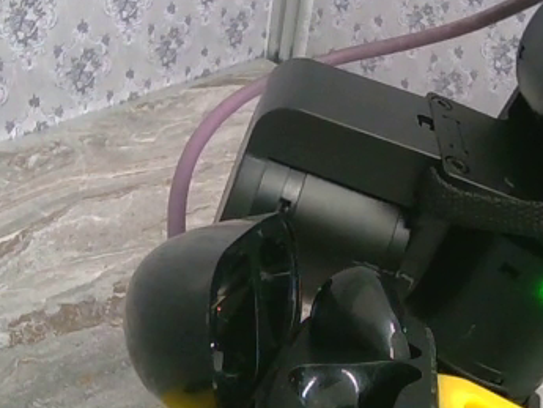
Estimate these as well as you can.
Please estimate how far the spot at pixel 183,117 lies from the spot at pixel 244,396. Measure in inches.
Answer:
24.1
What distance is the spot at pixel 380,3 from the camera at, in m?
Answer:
0.780
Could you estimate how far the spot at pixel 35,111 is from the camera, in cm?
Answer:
62.6
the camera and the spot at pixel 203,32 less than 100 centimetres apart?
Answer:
yes
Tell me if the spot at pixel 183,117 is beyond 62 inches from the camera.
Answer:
no
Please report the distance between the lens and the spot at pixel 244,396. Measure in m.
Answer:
0.079
